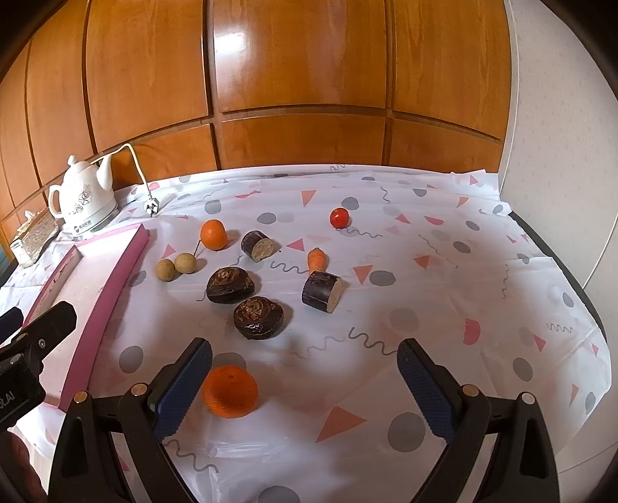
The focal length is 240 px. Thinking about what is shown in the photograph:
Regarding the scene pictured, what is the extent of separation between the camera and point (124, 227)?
0.31 metres

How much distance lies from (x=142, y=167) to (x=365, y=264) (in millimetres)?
586

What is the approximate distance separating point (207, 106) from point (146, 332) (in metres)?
0.47

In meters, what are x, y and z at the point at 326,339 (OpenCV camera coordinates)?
(0.020, 0.061, 0.204)

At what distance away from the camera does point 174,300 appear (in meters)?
0.24

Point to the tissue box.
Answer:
(33,238)

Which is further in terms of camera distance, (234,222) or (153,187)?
(153,187)

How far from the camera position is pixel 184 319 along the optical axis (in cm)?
21.6

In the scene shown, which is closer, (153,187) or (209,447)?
(209,447)

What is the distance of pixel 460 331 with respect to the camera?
19.8 cm

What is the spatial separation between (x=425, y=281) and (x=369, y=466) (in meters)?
0.21

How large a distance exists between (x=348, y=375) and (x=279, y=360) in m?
0.06

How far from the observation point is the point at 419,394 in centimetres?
7.8

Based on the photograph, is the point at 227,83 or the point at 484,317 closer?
the point at 484,317

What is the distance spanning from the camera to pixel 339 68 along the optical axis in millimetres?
356

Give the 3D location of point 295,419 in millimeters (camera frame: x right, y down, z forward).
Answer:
(-6, 106, 146)

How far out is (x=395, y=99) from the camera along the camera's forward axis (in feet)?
1.30

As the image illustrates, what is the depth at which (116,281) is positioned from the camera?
0.756 feet
